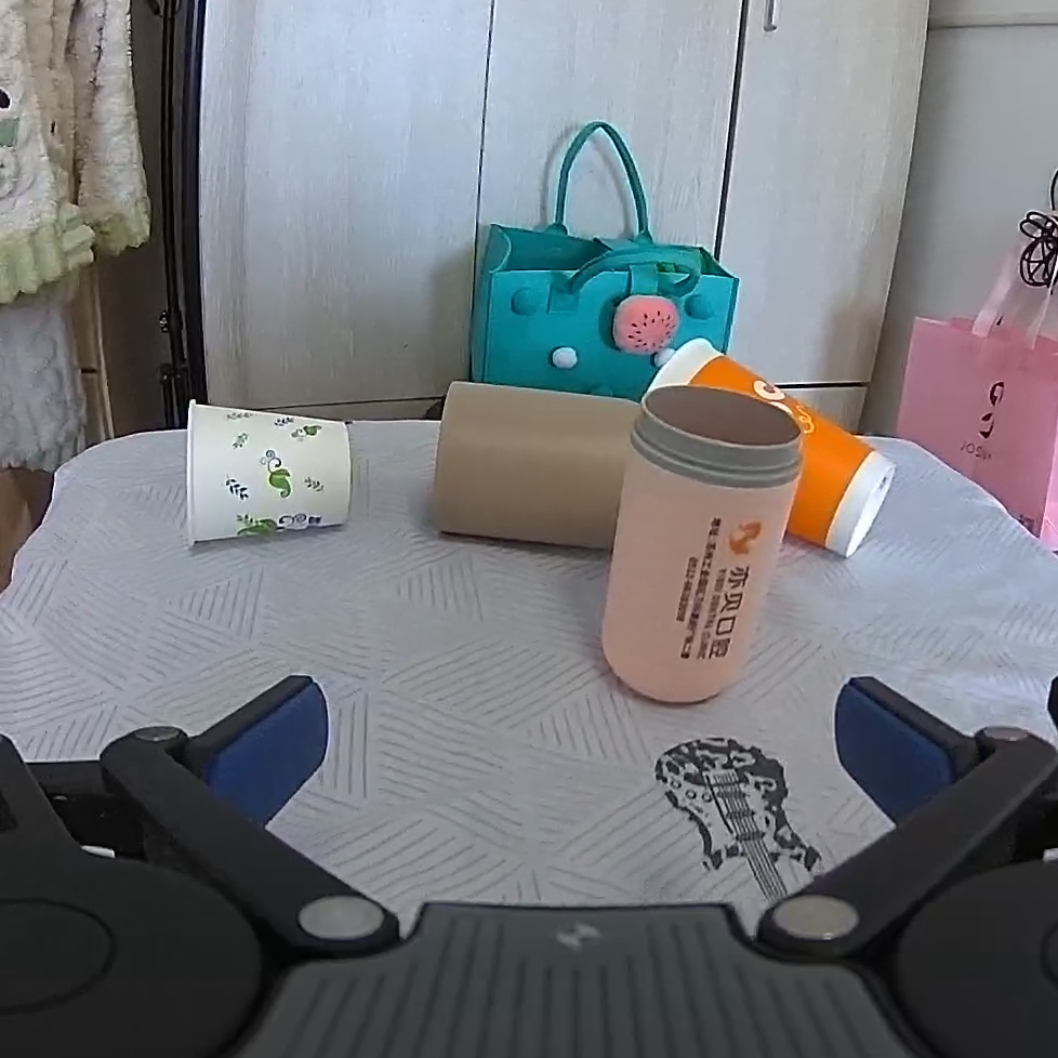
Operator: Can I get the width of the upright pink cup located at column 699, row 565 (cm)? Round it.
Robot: Roughly 6 centimeters.
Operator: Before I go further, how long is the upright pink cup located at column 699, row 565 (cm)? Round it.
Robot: Best guess, 12 centimeters.
